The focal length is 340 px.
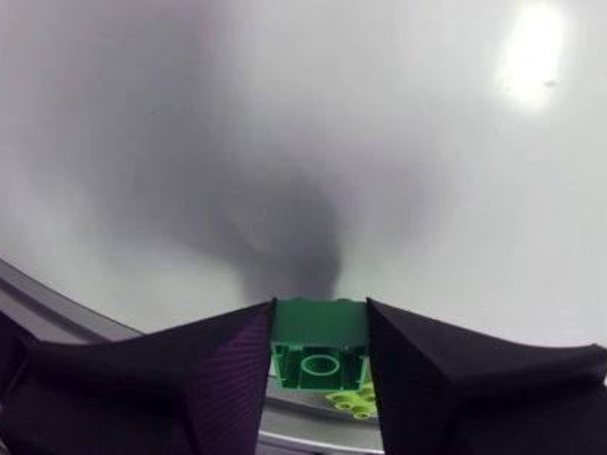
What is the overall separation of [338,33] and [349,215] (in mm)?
63

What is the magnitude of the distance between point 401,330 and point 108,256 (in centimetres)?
15.1

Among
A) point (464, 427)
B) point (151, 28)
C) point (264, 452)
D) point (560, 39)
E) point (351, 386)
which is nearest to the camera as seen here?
point (464, 427)

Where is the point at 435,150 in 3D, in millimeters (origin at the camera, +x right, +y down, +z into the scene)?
(42, -25, 100)

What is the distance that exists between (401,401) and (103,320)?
0.198 metres

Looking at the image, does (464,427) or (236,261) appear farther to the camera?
(236,261)

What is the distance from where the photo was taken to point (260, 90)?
0.098 metres

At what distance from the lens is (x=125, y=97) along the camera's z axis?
0.105 meters

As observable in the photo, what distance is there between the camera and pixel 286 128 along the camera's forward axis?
10.4cm

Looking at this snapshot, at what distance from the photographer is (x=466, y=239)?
0.383 ft

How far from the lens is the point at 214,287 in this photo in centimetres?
15.2

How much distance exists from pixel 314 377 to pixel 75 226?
5.50 inches

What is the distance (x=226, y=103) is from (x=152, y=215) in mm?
62

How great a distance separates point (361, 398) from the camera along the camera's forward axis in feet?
0.503

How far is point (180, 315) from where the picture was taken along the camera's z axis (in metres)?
0.171

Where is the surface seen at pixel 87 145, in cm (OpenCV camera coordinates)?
(-9.3, -3.4, 11.9)

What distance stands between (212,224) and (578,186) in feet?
0.477

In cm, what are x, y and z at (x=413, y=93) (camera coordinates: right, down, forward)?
(3.3, -4.0, 9.1)

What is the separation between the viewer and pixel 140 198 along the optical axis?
0.130 metres

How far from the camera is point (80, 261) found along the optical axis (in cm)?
16.3

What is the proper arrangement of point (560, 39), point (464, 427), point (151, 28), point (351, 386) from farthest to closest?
point (351, 386) > point (151, 28) > point (560, 39) > point (464, 427)

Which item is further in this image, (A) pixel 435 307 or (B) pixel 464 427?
(A) pixel 435 307

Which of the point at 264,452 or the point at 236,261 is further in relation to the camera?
the point at 264,452
